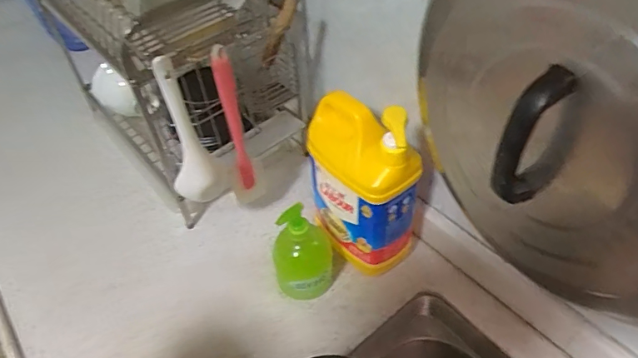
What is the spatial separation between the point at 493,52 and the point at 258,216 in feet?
1.735

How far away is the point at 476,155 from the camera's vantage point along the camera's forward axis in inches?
15.83

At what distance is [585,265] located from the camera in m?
0.351

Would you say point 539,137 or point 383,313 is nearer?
point 539,137

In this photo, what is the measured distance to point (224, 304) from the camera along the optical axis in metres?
0.677

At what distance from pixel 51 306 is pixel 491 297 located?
65.7cm

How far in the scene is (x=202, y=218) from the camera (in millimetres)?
809

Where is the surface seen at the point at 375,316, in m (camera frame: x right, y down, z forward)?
(0.077, 0.189, 0.649)

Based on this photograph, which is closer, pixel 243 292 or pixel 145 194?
pixel 243 292

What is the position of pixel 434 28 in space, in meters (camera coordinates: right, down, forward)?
(0.101, -0.132, 0.416)

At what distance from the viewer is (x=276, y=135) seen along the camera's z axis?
0.724 meters

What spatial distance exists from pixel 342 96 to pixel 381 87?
10.4cm

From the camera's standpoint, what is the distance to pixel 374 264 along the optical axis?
667mm

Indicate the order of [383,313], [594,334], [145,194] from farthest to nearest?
[145,194], [383,313], [594,334]

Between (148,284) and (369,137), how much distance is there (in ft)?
1.385

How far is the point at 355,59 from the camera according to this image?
69.9 cm

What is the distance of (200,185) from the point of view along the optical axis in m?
0.617

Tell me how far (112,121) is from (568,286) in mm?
833

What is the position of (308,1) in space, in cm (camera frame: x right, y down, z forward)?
(-1.5, -26.2, 69.8)

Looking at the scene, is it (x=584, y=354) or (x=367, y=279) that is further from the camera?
(x=367, y=279)

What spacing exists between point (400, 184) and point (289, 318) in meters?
0.251

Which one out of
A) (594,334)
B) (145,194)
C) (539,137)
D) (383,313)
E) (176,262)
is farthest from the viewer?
(145,194)

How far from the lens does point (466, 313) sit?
66.5 cm
